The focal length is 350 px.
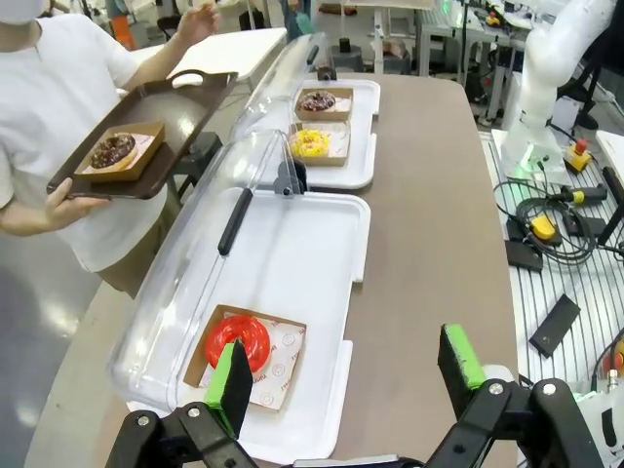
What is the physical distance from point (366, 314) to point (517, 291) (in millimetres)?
390

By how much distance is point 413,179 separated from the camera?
691 mm

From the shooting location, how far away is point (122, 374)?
319mm

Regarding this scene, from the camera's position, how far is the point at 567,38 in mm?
556

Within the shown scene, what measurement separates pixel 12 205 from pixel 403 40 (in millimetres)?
3567

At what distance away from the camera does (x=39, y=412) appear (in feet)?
3.971

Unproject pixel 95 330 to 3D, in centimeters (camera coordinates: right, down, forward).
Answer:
(-108.7, 45.9, 151.2)

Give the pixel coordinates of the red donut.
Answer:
(238,340)

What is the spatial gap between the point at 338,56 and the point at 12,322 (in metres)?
2.924

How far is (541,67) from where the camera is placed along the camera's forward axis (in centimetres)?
66.2

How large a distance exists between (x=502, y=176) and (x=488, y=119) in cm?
173.6

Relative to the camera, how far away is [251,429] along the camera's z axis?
0.411 m

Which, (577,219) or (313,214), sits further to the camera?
(577,219)

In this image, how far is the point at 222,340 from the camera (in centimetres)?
46.6

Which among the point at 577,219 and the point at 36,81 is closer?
the point at 36,81

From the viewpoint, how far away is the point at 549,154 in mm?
831

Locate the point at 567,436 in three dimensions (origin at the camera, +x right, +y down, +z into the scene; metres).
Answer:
(0.064, 0.049, 0.061)

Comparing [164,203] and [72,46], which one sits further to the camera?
[164,203]
